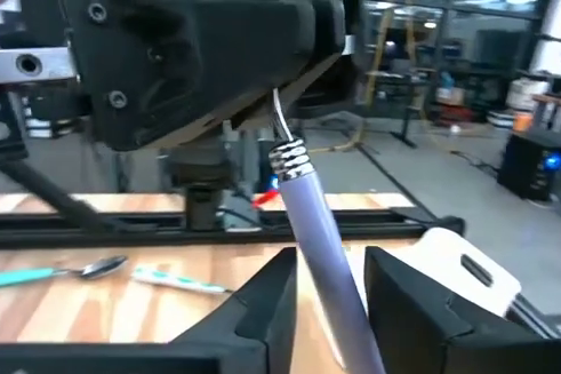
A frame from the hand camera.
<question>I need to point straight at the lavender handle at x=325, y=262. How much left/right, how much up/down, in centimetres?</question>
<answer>0.5 left; 0.5 up</answer>
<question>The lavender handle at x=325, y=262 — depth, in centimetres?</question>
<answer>10.2</answer>
